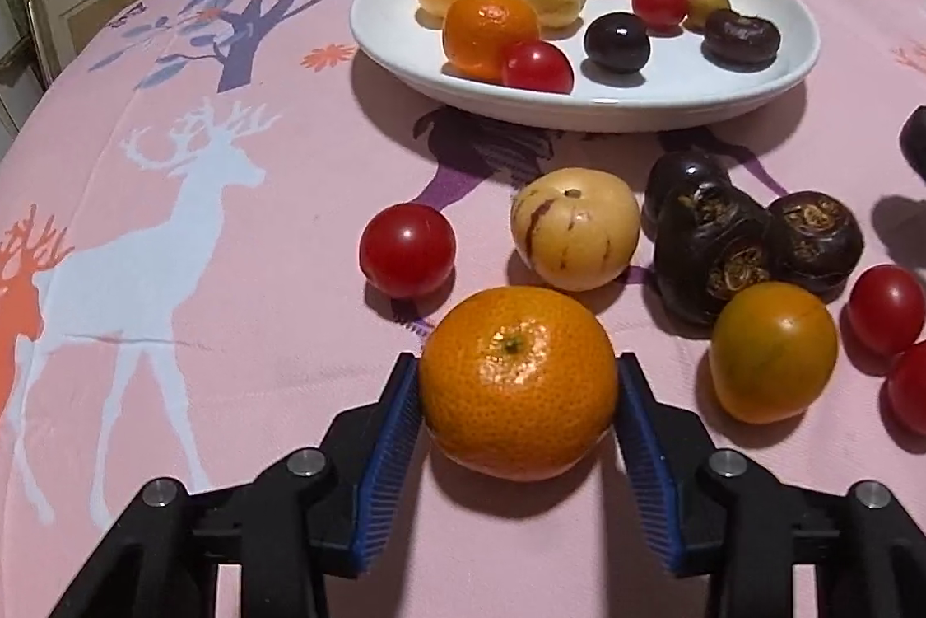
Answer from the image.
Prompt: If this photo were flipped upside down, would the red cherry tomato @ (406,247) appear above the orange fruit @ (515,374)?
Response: No

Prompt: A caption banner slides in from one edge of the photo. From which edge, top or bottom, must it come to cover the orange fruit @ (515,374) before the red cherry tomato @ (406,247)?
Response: Bottom

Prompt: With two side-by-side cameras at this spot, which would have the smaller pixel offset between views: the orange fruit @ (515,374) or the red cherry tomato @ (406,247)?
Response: The red cherry tomato

